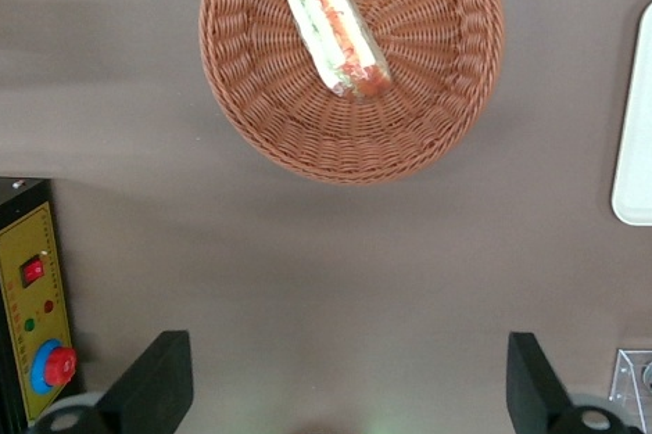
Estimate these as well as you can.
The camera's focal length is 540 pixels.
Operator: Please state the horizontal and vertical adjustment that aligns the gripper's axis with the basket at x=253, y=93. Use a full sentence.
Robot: The sideways and vertical offset from the gripper's axis to the basket at x=253, y=93 is 13.2 cm to the left and 6.3 cm up.
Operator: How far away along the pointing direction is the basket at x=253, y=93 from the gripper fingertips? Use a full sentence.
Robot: Along the gripper's pointing direction, the basket at x=253, y=93 lies ahead of the fingertips by 41.4 cm.
